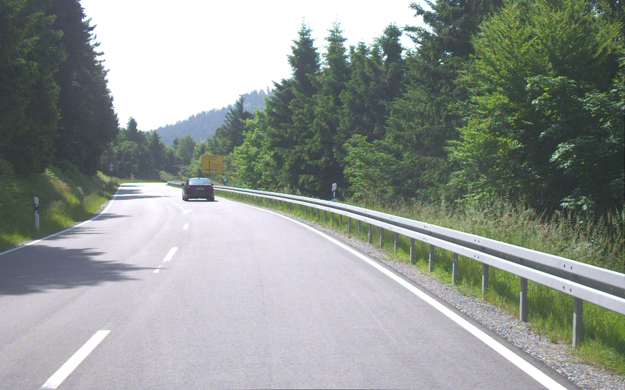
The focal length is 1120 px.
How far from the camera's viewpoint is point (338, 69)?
7900 centimetres

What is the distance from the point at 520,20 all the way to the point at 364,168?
3592 cm

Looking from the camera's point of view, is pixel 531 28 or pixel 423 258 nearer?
pixel 423 258

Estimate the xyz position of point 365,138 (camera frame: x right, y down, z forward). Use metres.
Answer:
(3.25, -3.08, 66.26)

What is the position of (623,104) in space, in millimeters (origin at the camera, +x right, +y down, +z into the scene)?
(8823, -2420, 31385)

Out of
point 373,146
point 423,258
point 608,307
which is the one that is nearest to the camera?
point 608,307

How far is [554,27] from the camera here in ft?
105

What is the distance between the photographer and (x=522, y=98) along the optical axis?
1348 inches

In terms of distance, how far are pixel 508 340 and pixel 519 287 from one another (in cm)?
309

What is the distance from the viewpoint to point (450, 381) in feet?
27.2

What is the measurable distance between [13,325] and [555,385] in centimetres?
601

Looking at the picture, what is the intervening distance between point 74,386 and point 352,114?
2542 inches

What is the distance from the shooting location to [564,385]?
8088 millimetres

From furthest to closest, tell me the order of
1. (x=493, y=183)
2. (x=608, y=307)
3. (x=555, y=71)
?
(x=493, y=183) > (x=555, y=71) > (x=608, y=307)

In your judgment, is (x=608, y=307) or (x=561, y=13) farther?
(x=561, y=13)

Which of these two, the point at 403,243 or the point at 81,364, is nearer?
the point at 81,364

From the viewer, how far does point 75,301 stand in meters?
13.6

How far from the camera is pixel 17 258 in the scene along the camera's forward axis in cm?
2163

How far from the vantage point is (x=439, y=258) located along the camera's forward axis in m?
18.2

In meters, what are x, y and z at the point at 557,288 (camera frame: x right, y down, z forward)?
(2.34, 0.92, 10.54)

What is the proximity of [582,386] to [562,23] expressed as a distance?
956 inches

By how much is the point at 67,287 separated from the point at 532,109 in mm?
20313

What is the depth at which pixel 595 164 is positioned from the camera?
29.0 metres
